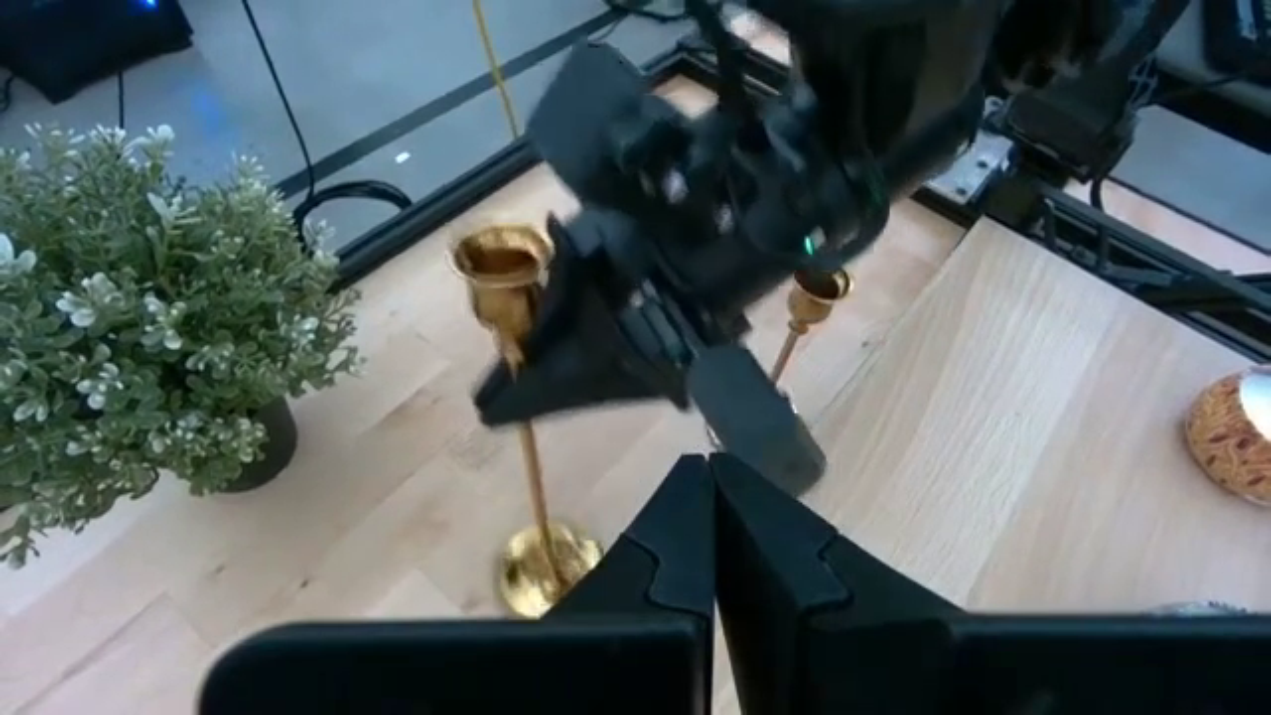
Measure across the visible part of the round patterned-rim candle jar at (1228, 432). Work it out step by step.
Real size ≈ 5.1 cm
Endpoints: (1228, 378), (1228, 489)
Apparent size = 489 - 378 = 111 px
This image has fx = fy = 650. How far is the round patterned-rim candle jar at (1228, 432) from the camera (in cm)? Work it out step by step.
Depth = focal length * real size / apparent size = 650 * 5.1 / 111 = 29.9 cm
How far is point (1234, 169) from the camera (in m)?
1.78
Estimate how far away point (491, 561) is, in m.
0.39
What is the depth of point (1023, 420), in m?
0.31
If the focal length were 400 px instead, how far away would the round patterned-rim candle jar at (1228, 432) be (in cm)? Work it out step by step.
Depth = focal length * real size / apparent size = 400 * 5.1 / 111 = 18.4 cm
